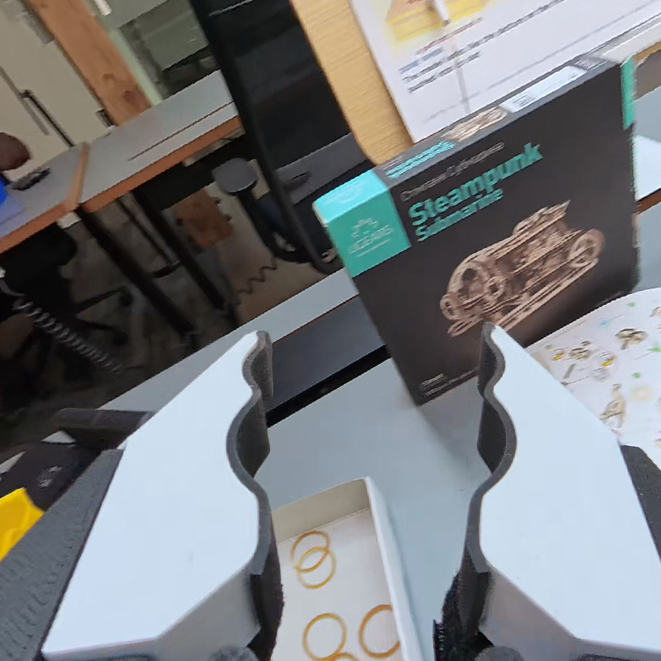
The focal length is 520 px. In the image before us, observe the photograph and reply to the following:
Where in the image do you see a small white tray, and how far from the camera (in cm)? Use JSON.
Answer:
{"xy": [382, 531], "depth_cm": 30.1}

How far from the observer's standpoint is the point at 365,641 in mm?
285

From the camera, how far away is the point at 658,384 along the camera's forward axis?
0.304 meters

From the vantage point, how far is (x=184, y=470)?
0.289 ft

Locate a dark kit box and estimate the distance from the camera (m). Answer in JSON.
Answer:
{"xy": [490, 241], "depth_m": 0.333}

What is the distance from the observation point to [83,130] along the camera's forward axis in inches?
168.04

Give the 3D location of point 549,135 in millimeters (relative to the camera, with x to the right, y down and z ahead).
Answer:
(131, -112, 304)

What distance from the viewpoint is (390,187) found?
301mm

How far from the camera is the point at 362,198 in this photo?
306 millimetres

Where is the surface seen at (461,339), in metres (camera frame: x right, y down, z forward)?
(0.099, 0.009, 0.373)

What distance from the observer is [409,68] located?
1.247 feet

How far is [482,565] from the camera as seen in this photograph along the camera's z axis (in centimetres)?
6.7
